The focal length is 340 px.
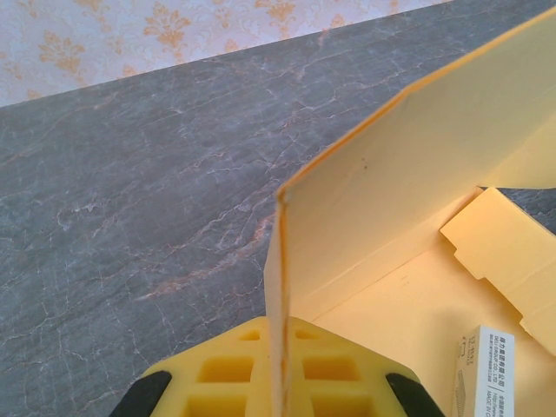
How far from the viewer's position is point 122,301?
242mm

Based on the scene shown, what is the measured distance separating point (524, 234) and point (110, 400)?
9.77 inches

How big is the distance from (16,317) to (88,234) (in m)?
0.077

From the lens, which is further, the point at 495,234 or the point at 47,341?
the point at 47,341

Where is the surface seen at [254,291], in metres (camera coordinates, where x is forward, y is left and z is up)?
(0.229, 0.013, -0.055)

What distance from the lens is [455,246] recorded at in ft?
0.629

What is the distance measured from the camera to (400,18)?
405mm

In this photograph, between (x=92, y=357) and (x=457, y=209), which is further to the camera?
(x=92, y=357)

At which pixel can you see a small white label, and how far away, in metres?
(485, 378), 0.146 metres

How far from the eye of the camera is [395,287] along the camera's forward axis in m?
0.199

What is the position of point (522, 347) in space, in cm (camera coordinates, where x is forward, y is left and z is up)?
(17.4, -12.8, -7.1)

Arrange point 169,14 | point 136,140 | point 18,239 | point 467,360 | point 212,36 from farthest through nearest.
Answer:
point 212,36 > point 169,14 > point 136,140 > point 18,239 > point 467,360

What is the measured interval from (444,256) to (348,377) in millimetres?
162

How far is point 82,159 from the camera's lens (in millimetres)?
351

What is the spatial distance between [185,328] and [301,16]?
0.390m

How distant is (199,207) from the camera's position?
0.283 meters

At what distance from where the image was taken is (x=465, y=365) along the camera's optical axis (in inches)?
6.35

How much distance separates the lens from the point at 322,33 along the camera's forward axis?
1.362 feet
